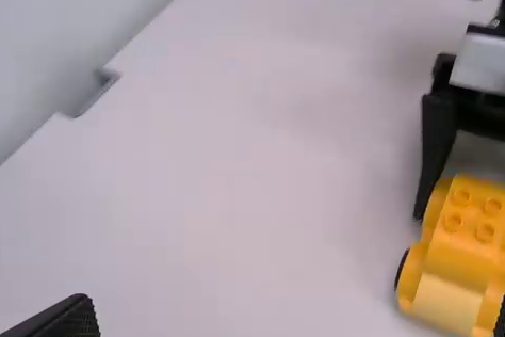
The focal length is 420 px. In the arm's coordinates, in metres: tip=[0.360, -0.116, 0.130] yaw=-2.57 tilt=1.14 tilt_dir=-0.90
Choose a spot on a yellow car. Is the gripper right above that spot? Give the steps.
Yellow car: pixel (462, 257)
Where the gripper would land: below the picture
Error right in the picture ~ 0.065 m
Error up in the picture ~ 0.065 m
Picture right, in the arm's axes = (cos(yaw), sin(yaw)) = (cos(-2.57), sin(-2.57)) = (-0.841, -0.541)
Picture up, in the arm's axes = (-sin(yaw), cos(yaw)) = (0.541, -0.841)
Move = error right * picture right + error up * picture up = 0.065 * (-0.841, -0.541) + 0.065 * (0.541, -0.841) = (-0.019, -0.090) m
New position = tip + move = (0.360, -0.116) + (-0.019, -0.090) = (0.341, -0.206) m
Length of the move = sqrt((-0.019)**2 + (-0.090)**2) = 0.092 m
Lined up (within 0.02 m)? 0.092 >= 0.02, so no
